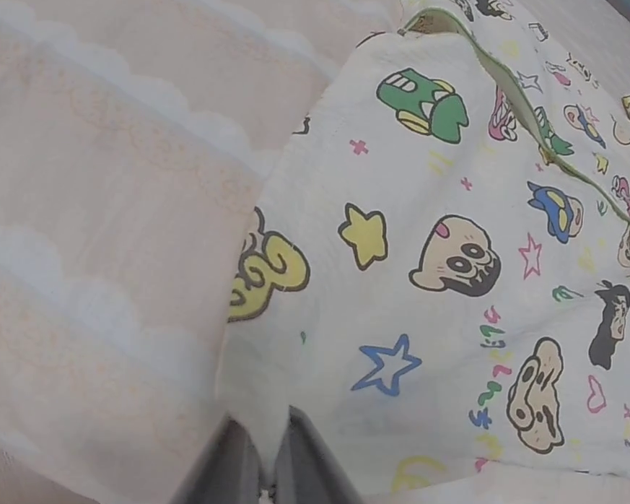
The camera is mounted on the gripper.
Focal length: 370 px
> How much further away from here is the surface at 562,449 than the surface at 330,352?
about 2.5 cm
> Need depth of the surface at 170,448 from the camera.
about 10.6 cm
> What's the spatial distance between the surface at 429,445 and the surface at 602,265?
about 16.3 cm
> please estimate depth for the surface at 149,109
about 12.7 cm
